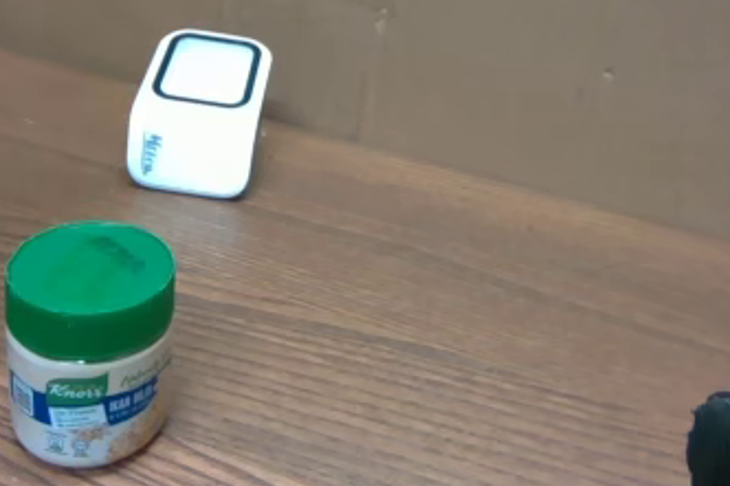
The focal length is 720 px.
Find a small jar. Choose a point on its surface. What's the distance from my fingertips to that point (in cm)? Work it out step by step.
Where the fingertips would meet: at (348, 425), depth: about 9.5 cm
Small jar: at (89, 295), depth: about 26.6 cm
Forward = object depth - fingertip depth = 26.6 - 9.5 = 17.1 cm
Right of the fingertips: about -9.7 cm
Down from the fingertips: about 1.4 cm
Distance = sqrt(forward^2 + right^2 + down^2) = sqrt(17.1^2 + (-9.7)^2 + 1.4^2) = 19.7 cm
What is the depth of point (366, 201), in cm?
56.0
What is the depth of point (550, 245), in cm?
54.4
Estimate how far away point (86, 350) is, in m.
0.263
